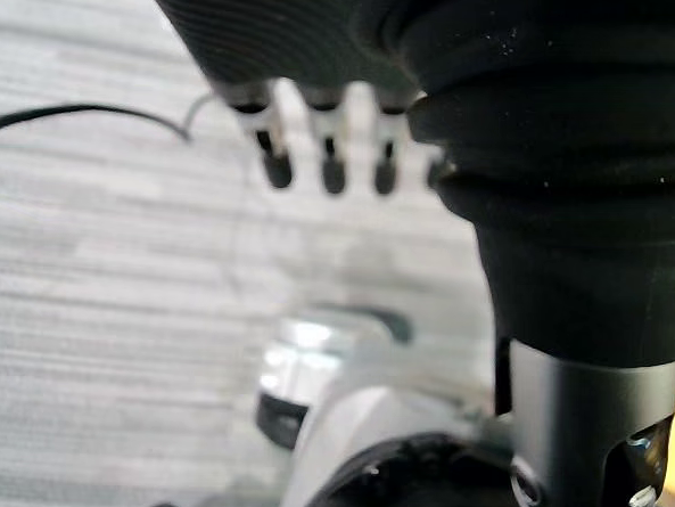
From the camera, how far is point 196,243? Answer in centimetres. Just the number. 57.2
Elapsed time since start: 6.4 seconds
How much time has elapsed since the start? 6.4 seconds have elapsed since the start.
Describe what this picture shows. A close-up wrist-camera view shows black and metallic robot hand parts with dark-tipped fingers above a light grey streaked floor, with a blurry white and black object below and a thin black cable at the left.
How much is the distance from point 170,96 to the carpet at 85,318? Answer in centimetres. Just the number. 38.6
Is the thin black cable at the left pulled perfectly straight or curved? Curved
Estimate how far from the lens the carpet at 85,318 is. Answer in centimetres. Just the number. 53.4
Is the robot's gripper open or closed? Open, with fingers extended
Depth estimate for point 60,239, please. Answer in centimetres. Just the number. 54.7
